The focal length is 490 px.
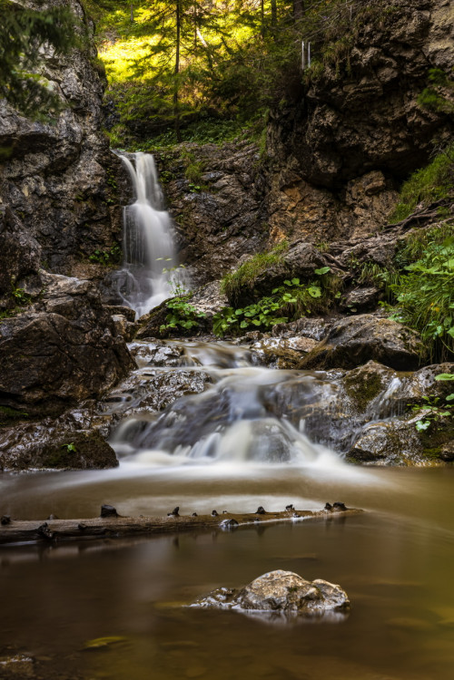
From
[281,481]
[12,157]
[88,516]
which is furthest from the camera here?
[12,157]

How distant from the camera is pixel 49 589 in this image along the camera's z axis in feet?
6.28

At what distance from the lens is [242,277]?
11398 mm

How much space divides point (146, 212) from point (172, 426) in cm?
1159

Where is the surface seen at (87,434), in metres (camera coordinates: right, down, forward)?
(-1.45, 0.99, 5.07)

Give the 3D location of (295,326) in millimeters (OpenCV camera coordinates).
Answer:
(1421, -273, 10070)

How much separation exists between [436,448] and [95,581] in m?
3.99

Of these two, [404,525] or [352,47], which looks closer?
[404,525]

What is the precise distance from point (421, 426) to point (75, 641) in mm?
4308

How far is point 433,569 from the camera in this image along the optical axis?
2.15 meters

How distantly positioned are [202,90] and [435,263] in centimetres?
1532

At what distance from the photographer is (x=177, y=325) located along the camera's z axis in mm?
11281

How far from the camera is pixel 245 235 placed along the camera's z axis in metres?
15.8

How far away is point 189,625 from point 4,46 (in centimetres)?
334

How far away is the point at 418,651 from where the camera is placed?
1.40 metres

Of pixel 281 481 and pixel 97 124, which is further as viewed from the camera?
pixel 97 124

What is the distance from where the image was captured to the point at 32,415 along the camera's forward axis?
5805 mm

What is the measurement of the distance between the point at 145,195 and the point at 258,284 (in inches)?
286

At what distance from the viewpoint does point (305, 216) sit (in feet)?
46.4

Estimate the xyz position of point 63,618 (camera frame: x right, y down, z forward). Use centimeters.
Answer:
(-55, 93, 162)

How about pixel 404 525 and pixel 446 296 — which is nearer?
pixel 404 525

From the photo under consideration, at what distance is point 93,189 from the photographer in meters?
15.2

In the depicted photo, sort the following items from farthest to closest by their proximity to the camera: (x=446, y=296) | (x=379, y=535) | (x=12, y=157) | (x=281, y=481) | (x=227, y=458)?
(x=12, y=157) > (x=446, y=296) > (x=227, y=458) > (x=281, y=481) > (x=379, y=535)
